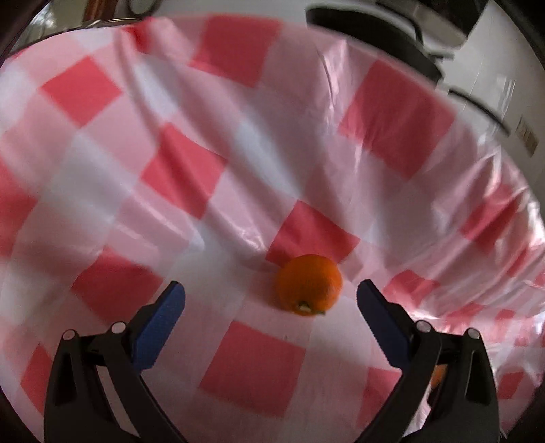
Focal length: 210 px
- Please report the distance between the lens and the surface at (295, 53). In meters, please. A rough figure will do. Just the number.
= 0.09
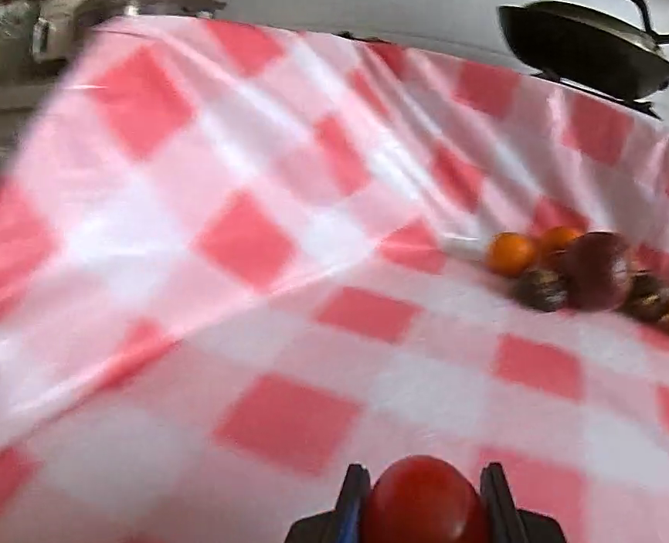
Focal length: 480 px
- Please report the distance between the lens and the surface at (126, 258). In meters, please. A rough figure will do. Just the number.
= 0.23
